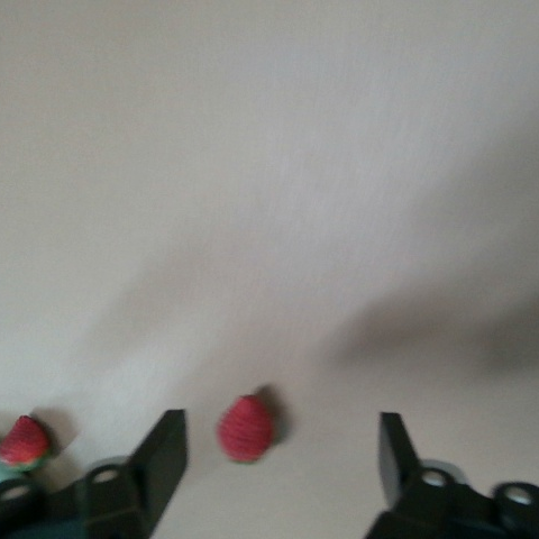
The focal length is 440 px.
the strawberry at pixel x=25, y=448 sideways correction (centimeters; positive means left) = +19.4
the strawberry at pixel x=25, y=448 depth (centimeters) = 30.7
